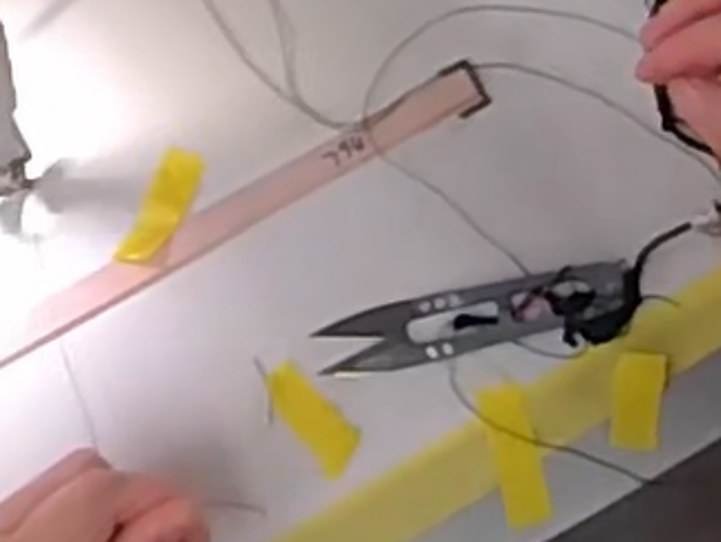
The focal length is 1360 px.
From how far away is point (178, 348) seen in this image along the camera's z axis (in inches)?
18.18

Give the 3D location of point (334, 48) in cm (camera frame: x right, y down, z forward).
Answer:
(-0.9, -7.8, 48.3)

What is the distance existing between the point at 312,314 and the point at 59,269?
8.8cm

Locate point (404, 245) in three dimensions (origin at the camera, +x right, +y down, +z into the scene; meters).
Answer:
(0.015, -0.009, 0.468)

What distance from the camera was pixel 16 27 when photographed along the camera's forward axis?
49.1 cm

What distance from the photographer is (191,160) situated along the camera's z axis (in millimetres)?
479

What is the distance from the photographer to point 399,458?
451 millimetres

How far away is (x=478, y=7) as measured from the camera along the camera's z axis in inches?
18.98

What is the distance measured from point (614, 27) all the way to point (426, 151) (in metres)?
0.078

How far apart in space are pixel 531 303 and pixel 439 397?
0.044 metres

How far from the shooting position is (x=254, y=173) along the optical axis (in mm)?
475

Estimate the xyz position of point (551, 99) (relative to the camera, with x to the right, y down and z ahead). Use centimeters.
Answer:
(6.7, -5.9, 47.1)

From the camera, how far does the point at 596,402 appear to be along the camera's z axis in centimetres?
44.9

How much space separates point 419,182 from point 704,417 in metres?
0.125

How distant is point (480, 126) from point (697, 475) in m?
0.140

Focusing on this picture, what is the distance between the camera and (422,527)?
44.5cm

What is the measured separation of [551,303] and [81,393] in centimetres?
15.8

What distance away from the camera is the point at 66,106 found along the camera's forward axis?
1.599 feet
